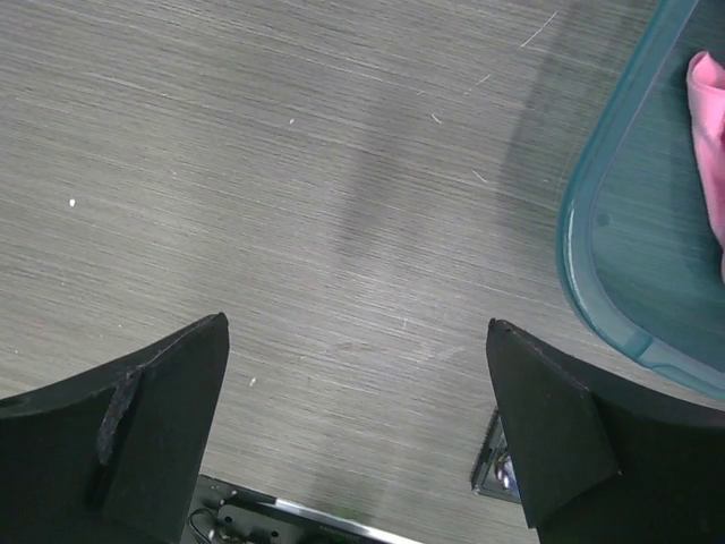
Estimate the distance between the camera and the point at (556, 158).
29 cm
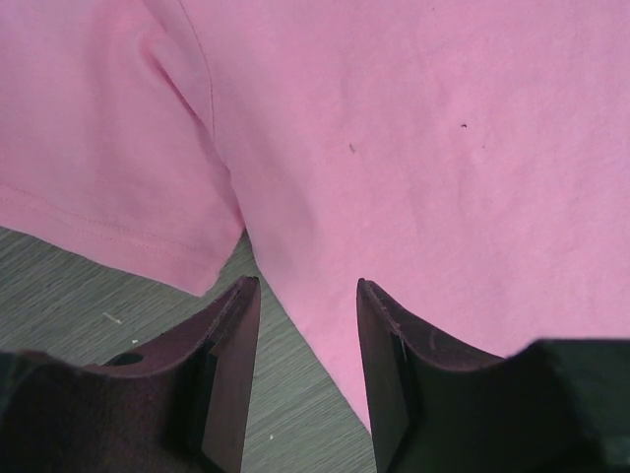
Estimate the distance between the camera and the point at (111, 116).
19 cm
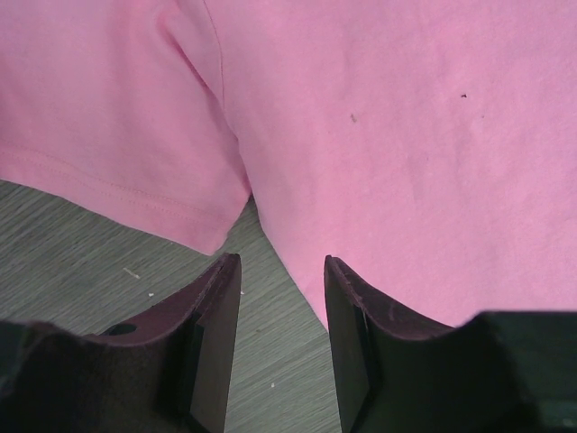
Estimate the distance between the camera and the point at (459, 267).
22 cm
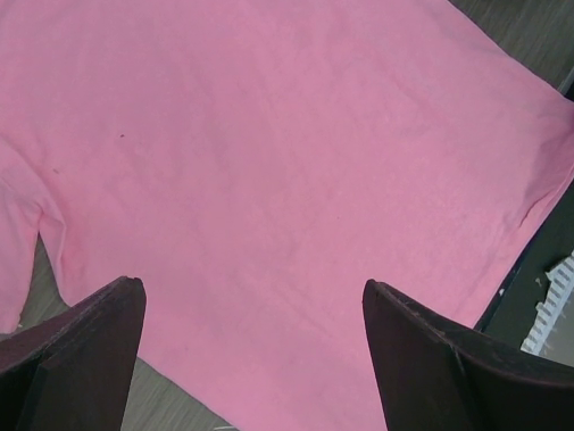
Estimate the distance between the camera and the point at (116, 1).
38 cm
